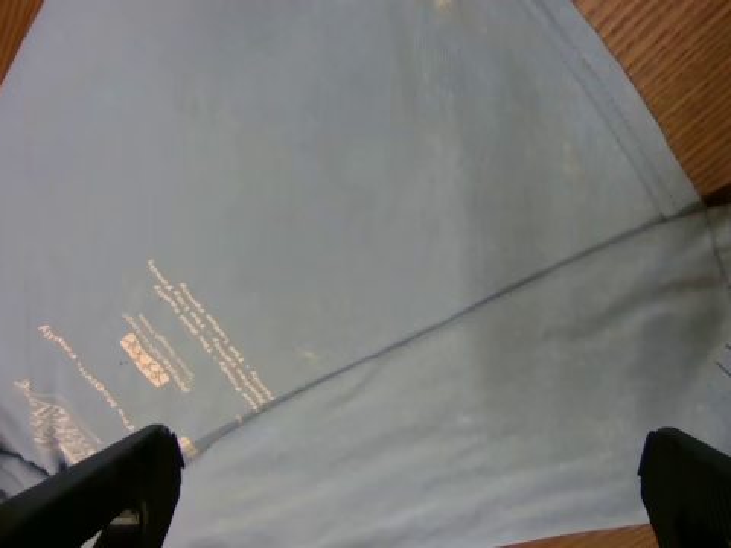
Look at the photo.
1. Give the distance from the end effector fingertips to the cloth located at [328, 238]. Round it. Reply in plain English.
The gap between the jaw tips and the cloth located at [328, 238] is about 7 inches.
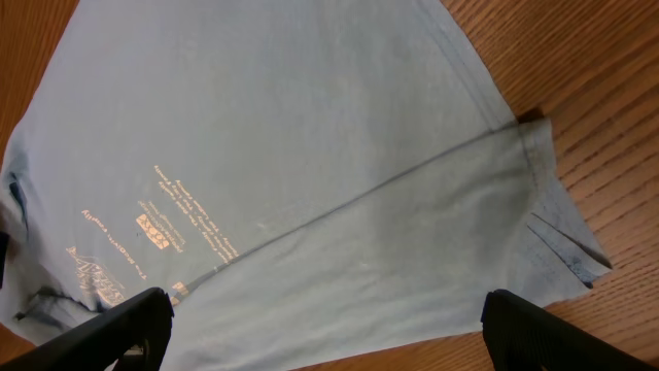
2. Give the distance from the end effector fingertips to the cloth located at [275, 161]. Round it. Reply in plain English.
The gap between the jaw tips and the cloth located at [275, 161] is about 7 inches.
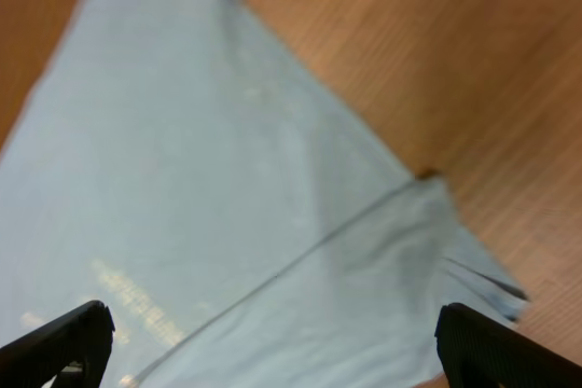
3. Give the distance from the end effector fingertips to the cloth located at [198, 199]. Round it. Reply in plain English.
The gap between the jaw tips and the cloth located at [198, 199] is about 8 inches.
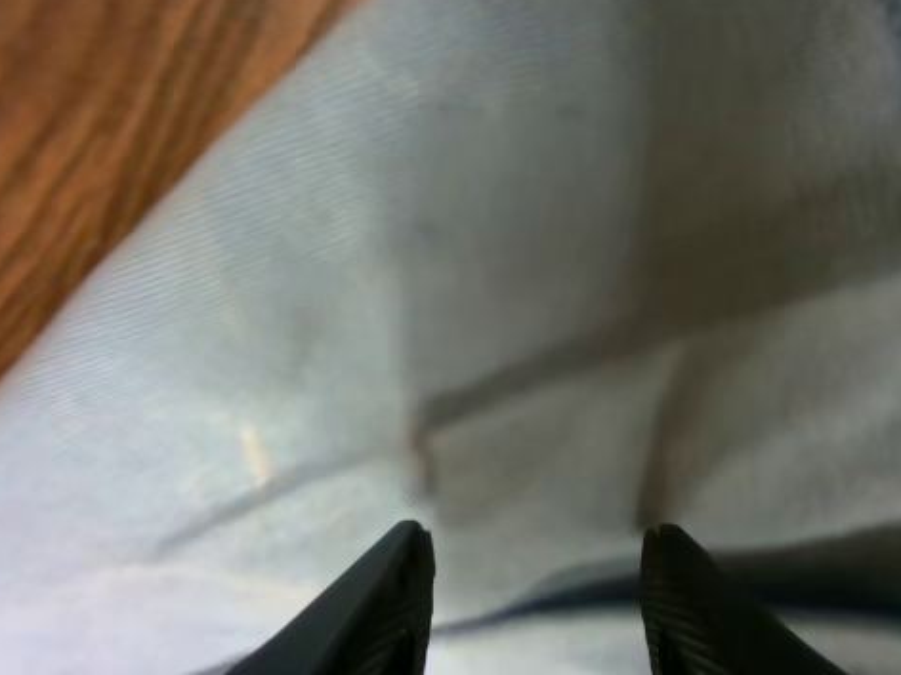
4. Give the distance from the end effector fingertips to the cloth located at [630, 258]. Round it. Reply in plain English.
The gap between the jaw tips and the cloth located at [630, 258] is about 2 inches.
